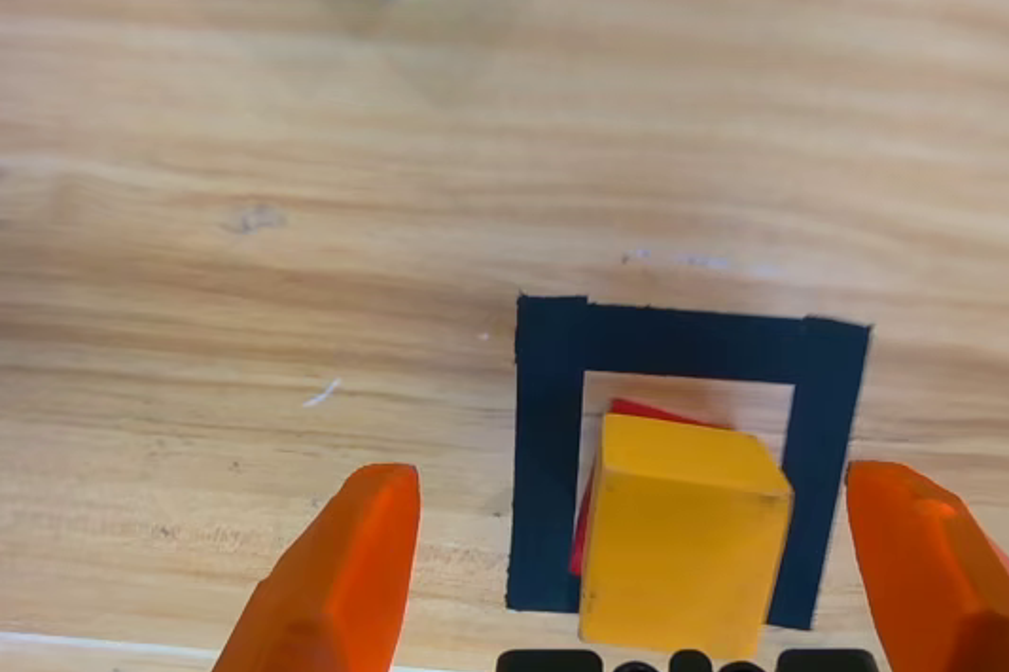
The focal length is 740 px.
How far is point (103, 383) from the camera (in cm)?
22.6
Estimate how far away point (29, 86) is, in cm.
20.0
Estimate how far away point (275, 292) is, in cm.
21.6
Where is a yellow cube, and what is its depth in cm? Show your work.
Location: (691, 498)
Opposite edges: (589, 525), (780, 553)
Span in pixels = sqrt((780 - 589)**2 + (553 - 525)**2) = 193 px
Actual span ~ 3.9 cm
Depth = focal length * actual span / span in pixels = 740 * 3.9 / 193 = 15.0 cm
